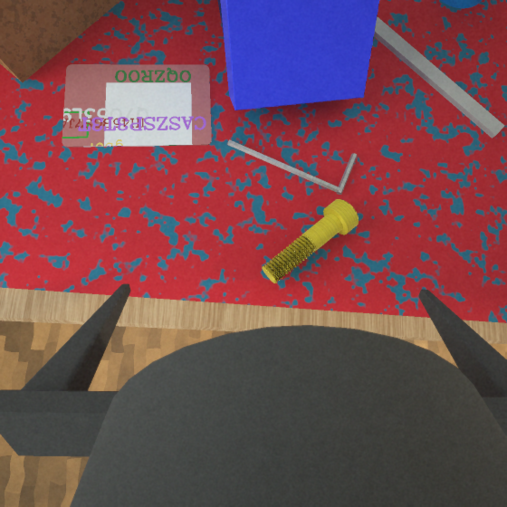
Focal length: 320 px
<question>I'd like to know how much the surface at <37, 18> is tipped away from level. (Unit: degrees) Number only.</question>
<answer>90</answer>
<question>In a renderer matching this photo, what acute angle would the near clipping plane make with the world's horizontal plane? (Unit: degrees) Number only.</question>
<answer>11</answer>
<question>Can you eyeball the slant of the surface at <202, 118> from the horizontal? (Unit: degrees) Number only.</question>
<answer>0</answer>
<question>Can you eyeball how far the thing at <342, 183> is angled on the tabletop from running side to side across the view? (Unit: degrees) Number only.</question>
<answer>24</answer>
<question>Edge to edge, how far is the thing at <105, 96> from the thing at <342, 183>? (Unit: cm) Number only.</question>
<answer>1</answer>
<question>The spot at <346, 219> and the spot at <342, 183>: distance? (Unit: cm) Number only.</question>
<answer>3</answer>
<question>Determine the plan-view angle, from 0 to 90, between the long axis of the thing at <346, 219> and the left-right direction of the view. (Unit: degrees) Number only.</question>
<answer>39</answer>
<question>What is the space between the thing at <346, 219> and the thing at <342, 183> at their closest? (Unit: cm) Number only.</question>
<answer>1</answer>
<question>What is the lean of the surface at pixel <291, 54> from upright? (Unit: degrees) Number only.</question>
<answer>40</answer>
